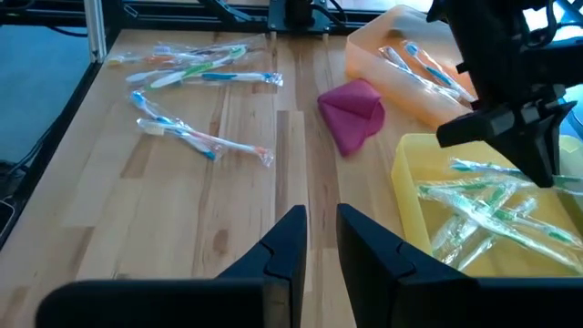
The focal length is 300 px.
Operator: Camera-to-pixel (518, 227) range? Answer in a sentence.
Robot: Its depth is about 37 centimetres.
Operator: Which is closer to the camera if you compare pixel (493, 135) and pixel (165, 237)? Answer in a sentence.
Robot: Pixel (493, 135) sits closer.
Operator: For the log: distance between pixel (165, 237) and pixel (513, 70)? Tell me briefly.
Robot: Around 40 centimetres, point to point.
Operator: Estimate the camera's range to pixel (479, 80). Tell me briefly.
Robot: Maybe 28 centimetres.
